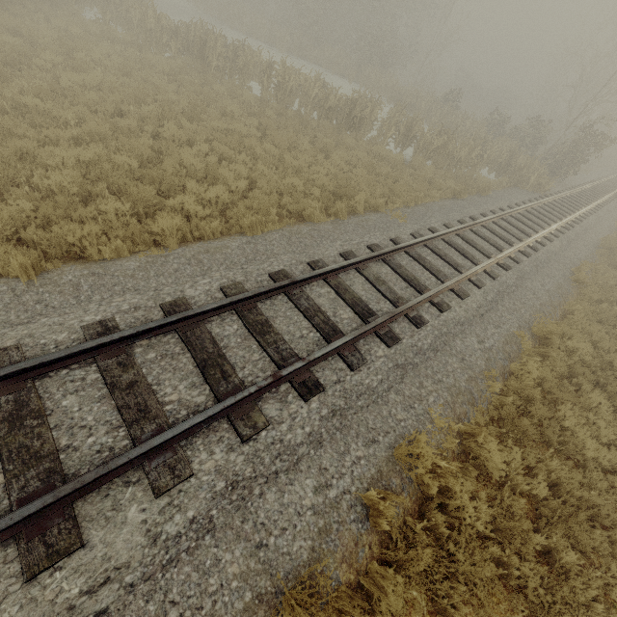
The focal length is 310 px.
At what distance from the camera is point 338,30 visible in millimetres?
32125

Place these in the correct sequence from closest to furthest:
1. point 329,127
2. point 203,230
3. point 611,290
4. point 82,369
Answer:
1. point 82,369
2. point 203,230
3. point 611,290
4. point 329,127

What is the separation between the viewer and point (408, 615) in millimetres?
3703

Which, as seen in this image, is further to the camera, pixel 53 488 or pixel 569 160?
pixel 569 160

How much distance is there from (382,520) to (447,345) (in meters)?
3.87

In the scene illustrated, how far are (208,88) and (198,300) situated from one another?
43.3 feet

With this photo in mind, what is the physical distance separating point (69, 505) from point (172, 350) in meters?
1.97

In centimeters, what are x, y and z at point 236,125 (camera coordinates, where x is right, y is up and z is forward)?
(-261, 664, 1122)

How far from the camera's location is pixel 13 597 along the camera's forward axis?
2.50 metres

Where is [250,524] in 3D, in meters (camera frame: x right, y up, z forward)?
(-0.65, -2.40, 3.41)

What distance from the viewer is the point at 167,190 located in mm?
7871

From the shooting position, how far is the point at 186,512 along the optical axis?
127 inches

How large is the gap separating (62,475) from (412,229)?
9.45 metres

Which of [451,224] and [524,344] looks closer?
[524,344]

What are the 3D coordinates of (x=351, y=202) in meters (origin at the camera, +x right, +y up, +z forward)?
(1.39, 3.42, 10.01)

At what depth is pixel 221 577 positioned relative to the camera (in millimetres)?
3053

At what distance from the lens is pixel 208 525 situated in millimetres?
3275

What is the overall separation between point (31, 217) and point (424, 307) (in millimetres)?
7875

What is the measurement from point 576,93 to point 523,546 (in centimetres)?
3062

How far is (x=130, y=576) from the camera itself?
2840mm

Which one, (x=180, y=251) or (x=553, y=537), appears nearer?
(x=553, y=537)

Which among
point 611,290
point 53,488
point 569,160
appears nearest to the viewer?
point 53,488

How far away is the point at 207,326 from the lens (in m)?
4.84
